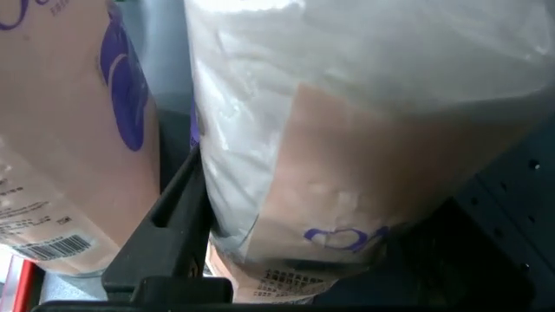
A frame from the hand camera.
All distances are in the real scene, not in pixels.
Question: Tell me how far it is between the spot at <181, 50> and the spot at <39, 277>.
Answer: Around 246 mm.

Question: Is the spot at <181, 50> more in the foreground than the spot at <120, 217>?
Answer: No.

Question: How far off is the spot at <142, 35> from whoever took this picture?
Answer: Around 328 mm.

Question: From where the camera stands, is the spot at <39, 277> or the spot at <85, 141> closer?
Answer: The spot at <85, 141>.

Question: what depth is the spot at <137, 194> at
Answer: Around 166 mm.

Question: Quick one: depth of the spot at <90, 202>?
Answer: Around 129 mm.

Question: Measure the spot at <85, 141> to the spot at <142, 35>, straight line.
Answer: Around 259 mm.

